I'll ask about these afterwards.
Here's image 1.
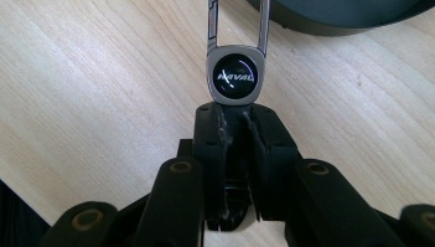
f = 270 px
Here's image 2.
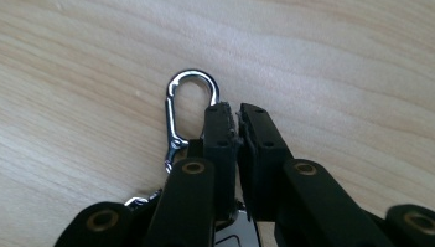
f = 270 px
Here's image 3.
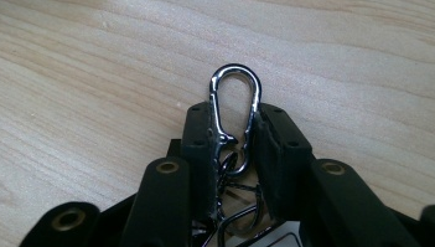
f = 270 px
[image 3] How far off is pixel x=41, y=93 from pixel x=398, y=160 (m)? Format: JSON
{"estimate_m": 0.152}
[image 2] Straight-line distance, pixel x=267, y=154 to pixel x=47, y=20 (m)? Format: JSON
{"estimate_m": 0.102}
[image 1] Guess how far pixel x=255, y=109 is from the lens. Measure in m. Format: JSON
{"estimate_m": 0.096}
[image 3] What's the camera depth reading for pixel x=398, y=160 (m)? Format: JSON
{"estimate_m": 0.115}
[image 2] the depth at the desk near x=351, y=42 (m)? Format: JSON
{"estimate_m": 0.129}
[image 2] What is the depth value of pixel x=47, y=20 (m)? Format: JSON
{"estimate_m": 0.106}
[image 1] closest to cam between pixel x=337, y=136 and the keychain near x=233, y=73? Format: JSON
{"estimate": "keychain near x=233, y=73"}
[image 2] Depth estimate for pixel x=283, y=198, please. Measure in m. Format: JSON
{"estimate_m": 0.074}
